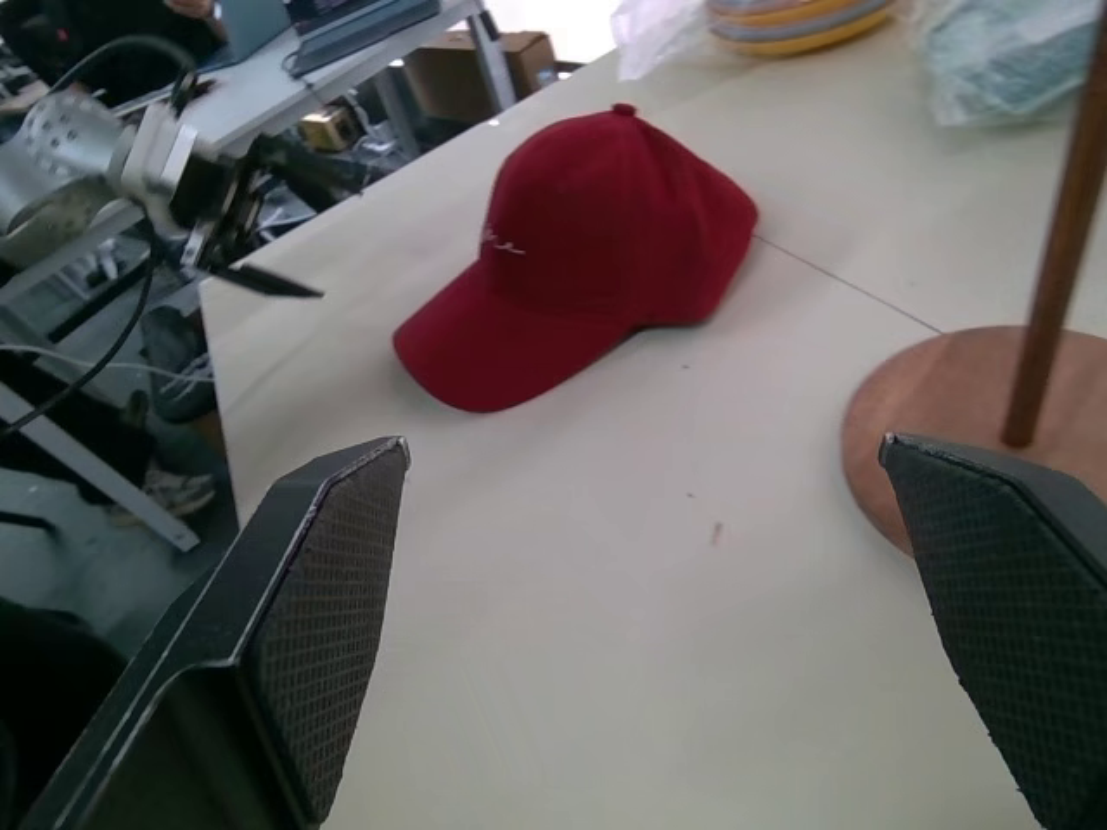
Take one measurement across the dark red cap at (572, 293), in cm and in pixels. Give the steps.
True size ≈ 19.6 cm
Opposite edges: (497, 411), (672, 139)
Size in the image = sqrt((672 - 497)^2 + (411 - 139)^2) = 323 px
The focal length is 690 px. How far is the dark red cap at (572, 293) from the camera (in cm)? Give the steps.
Distance = focal length * true size / size in the image = 690 * 19.6 / 323 = 41.9 cm
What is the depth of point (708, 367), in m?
0.39
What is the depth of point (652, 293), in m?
0.41
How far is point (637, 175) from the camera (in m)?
0.40
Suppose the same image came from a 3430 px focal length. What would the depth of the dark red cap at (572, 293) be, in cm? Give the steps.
Distance = focal length * true size / size in the image = 3430 * 19.6 / 323 = 208.1 cm
